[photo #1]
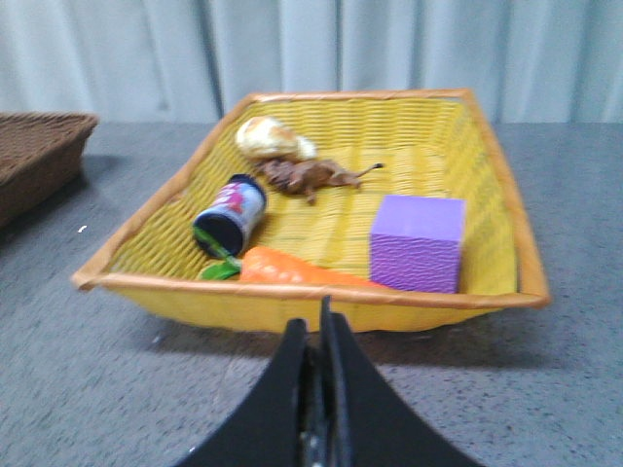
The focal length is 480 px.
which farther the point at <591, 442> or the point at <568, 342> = the point at <568, 342>
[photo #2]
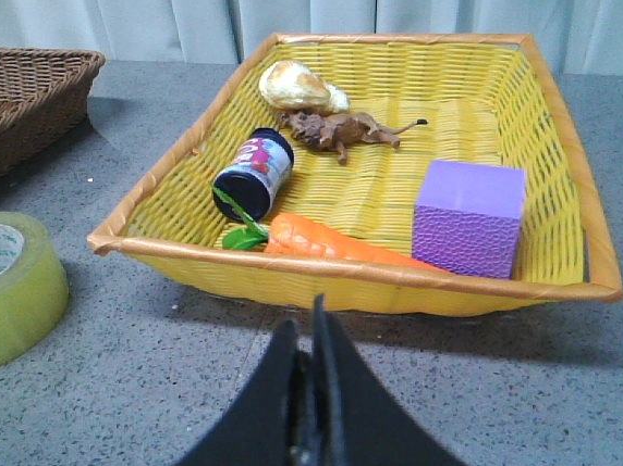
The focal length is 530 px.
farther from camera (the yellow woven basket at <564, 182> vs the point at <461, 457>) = the yellow woven basket at <564, 182>
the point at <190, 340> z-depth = 33.7 cm
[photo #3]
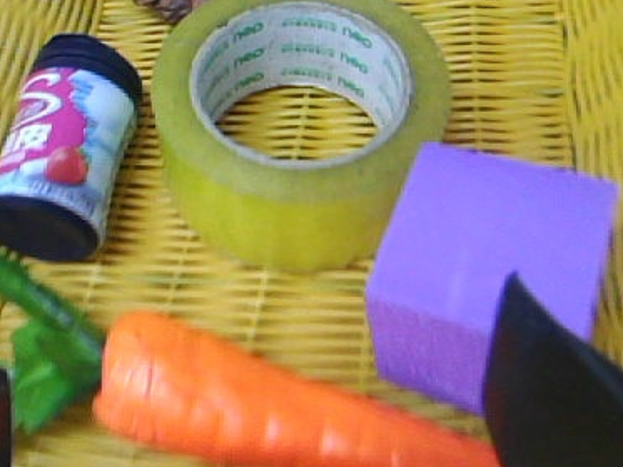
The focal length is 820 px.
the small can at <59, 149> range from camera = 29.1 cm
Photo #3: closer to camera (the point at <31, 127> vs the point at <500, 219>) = the point at <500, 219>
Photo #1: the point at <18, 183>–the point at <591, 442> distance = 53.3 cm
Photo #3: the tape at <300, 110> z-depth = 36.0 cm
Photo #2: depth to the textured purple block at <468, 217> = 31.5 cm
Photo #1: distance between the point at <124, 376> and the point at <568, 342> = 30.0 cm
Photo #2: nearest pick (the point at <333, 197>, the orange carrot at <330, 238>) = the orange carrot at <330, 238>
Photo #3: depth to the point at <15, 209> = 28.2 cm
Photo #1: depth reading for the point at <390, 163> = 57.3 cm
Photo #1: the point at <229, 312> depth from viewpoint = 31.4 cm
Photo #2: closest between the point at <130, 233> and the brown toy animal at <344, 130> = the point at <130, 233>
